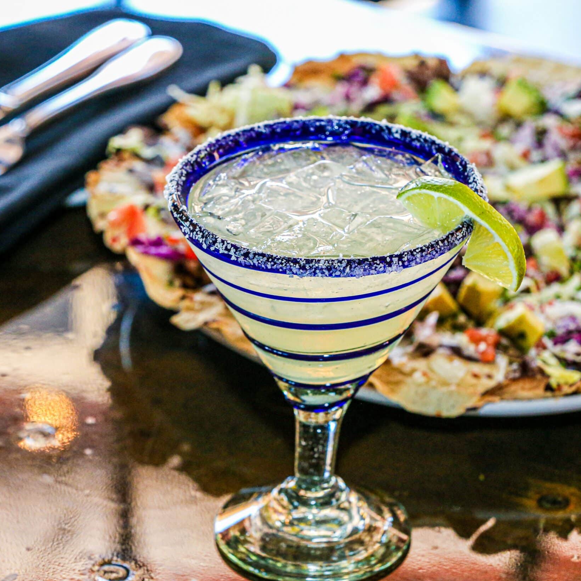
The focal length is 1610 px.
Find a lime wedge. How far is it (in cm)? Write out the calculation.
Position in the image: (486, 234)
Endpoints: (414, 180), (524, 274)
Size in pixels = √((524 - 414)² + (274 - 180)²) = 145 px
Real size ≈ 5.1 cm
Distance = focal length × real size / size in pixels = 1610 × 5.1 / 145 = 56.6 cm
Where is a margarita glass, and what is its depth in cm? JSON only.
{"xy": [319, 357], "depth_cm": 59.3}
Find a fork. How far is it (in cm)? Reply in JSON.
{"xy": [18, 131], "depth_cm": 87.1}
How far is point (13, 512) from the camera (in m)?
0.650
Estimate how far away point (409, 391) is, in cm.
67.9
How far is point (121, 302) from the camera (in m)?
0.772
